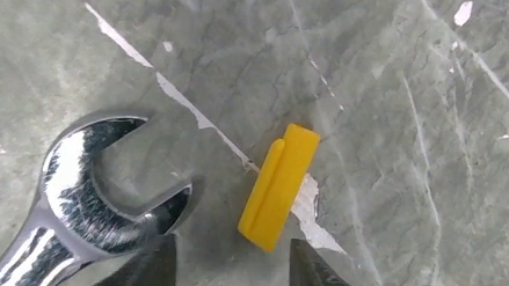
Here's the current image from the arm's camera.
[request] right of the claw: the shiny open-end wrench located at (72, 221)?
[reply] No.
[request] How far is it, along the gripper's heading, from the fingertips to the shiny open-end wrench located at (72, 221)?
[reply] About 0.8 cm.
